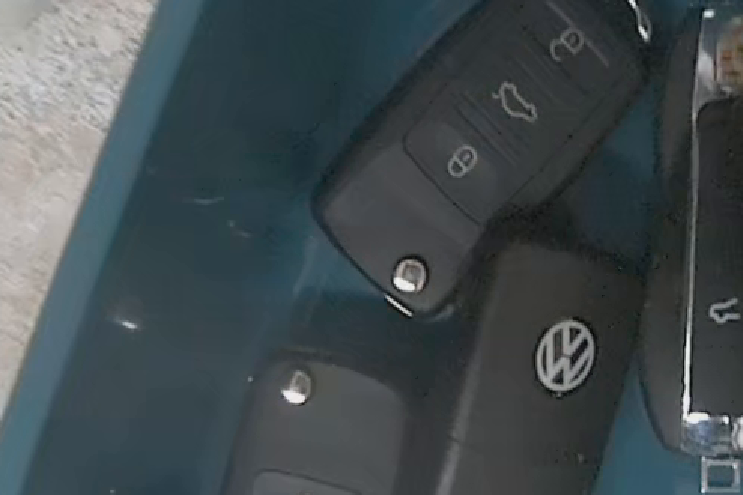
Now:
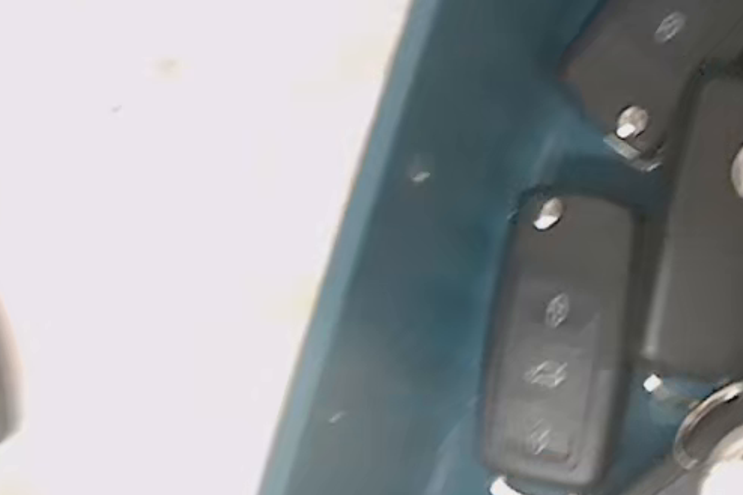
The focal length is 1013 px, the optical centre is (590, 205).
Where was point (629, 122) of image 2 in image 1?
[407, 277]
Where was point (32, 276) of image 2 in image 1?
out of view
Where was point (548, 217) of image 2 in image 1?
[298, 391]
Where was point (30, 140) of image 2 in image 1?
out of view
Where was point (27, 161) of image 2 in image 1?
out of view
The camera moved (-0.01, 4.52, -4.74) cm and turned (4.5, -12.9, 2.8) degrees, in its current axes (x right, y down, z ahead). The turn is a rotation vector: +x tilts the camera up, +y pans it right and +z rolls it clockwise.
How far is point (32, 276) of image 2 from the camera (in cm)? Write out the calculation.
Match in image 1: out of view, so can't triangulate
Depth by eye ≈ 28.5 cm
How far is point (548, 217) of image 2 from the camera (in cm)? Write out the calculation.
Match in image 1: (298, 391)
Lens distortion: small, but non-square pixels can throw off triangulation
Depth by eye ≈ 23.7 cm
